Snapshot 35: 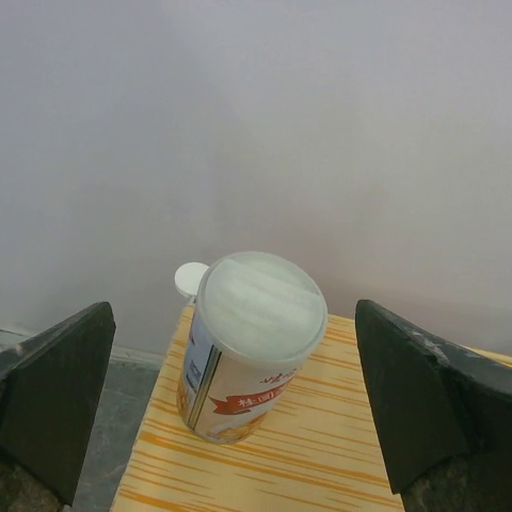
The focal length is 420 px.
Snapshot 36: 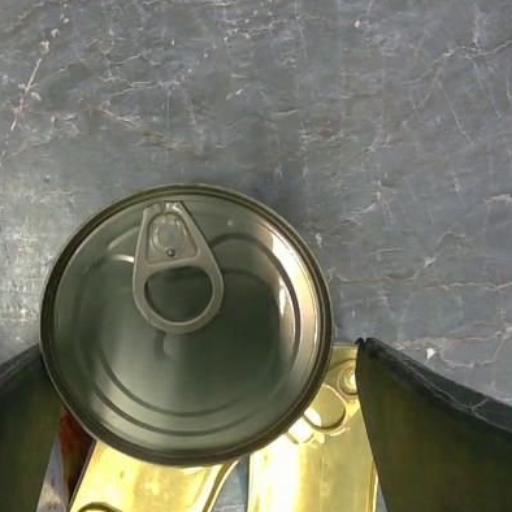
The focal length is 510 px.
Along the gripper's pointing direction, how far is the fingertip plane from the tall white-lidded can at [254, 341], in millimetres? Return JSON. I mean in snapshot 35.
{"result_mm": 14}
